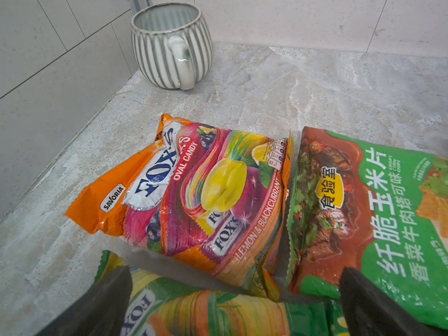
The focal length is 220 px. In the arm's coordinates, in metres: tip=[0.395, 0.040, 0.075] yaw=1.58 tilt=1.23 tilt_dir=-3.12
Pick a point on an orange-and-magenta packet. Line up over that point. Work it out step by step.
Orange-and-magenta packet: at (196, 194)
Going straight down, the gripper lands at: (235, 302)
Error right in the image ≈ -0.027 m
Error up in the image ≈ 0.061 m
Image right, in the arm's axes = (cos(yaw), sin(yaw)) = (cos(1.58), sin(1.58)) = (-0.009, 1.000)
Image up, in the arm's axes = (-sin(yaw), cos(yaw)) = (-1.000, -0.009)
Move = error right × image right + error up × image up = -0.027 × (-0.009, 1.000) + 0.061 × (-1.000, -0.009) = (-0.061, -0.028) m
Goal = tip + move = (0.395, 0.040) + (-0.061, -0.028) = (0.334, 0.012) m
Distance to move = √((-0.061)² + (-0.028)²) = 0.067 m
Lined up before the move (within 0.02 m)? 0.067 ≥ 0.02, so no
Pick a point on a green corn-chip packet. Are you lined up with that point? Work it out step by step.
Green corn-chip packet: at (390, 214)
Going straight down, the gripper lands at: (235, 302)
Error right in the image ≈ 0.107 m
Error up in the image ≈ 0.046 m
Image right, in the arm's axes = (cos(yaw), sin(yaw)) = (cos(1.58), sin(1.58)) = (-0.009, 1.000)
Image up, in the arm's axes = (-sin(yaw), cos(yaw)) = (-1.000, -0.009)
Move = error right × image right + error up × image up = 0.107 × (-0.009, 1.000) + 0.046 × (-1.000, -0.009) = (-0.047, 0.107) m
Goal = tip + move = (0.395, 0.040) + (-0.047, 0.107) = (0.348, 0.147) m
Distance to move = √((-0.047)² + 0.107²) = 0.117 m
Lined up (within 0.02 m)? 0.117 ≥ 0.02, so no
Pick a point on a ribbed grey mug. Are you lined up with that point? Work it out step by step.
Ribbed grey mug: at (172, 44)
Going straight down, the gripper lands at: (235, 302)
Error right in the image ≈ -0.067 m
Error up in the image ≈ 0.223 m
Image right, in the arm's axes = (cos(yaw), sin(yaw)) = (cos(1.58), sin(1.58)) = (-0.009, 1.000)
Image up, in the arm's axes = (-sin(yaw), cos(yaw)) = (-1.000, -0.009)
Move = error right × image right + error up × image up = -0.067 × (-0.009, 1.000) + 0.223 × (-1.000, -0.009) = (-0.222, -0.069) m
Goal = tip + move = (0.395, 0.040) + (-0.222, -0.069) = (0.173, -0.029) m
Distance to move = √((-0.222)² + (-0.069)²) = 0.232 m
Lined up (within 0.02 m)? 0.232 ≥ 0.02, so no
